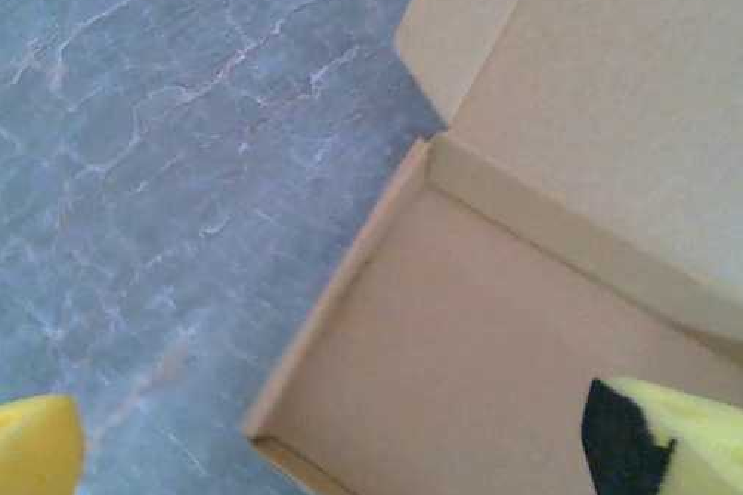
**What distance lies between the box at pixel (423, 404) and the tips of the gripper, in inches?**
6.7 in.

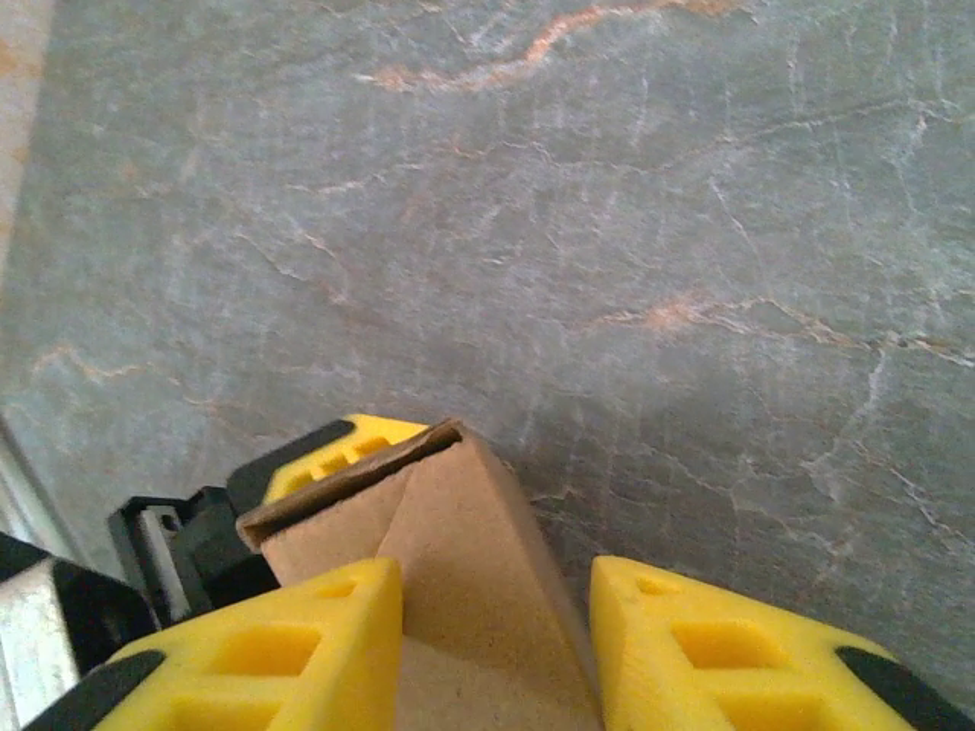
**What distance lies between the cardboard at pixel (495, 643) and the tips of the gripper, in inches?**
0.3 in.

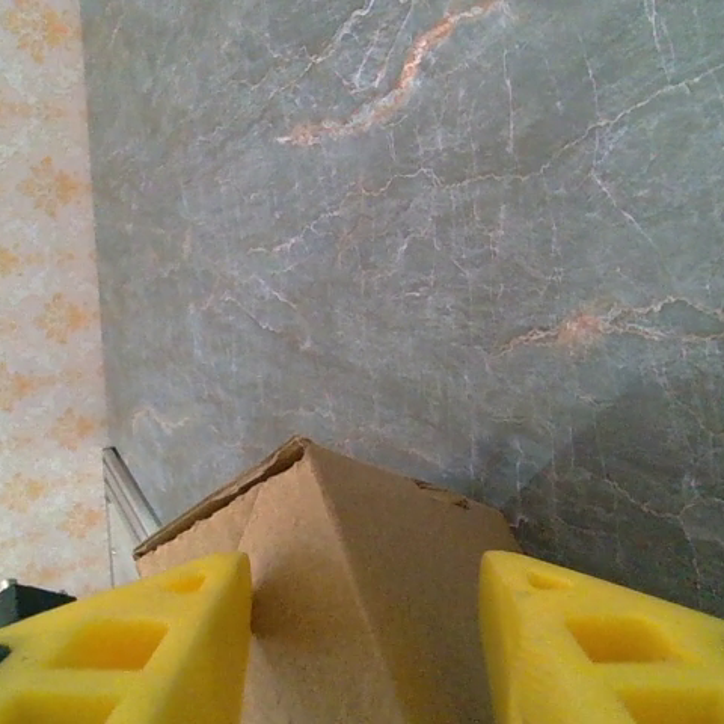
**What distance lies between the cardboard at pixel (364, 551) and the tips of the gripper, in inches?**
0.2 in.

